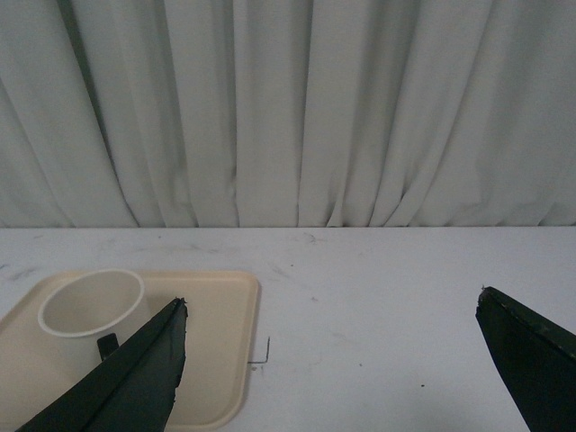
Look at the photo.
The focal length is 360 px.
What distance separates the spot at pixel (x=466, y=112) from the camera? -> 50.2cm
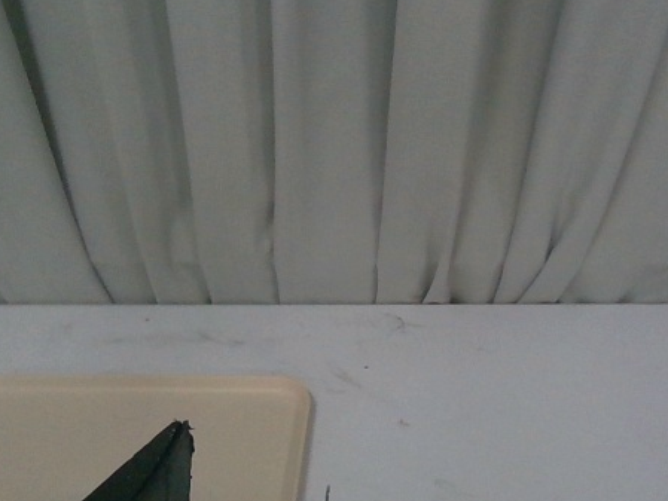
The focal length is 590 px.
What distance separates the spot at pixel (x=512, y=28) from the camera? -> 48.4cm
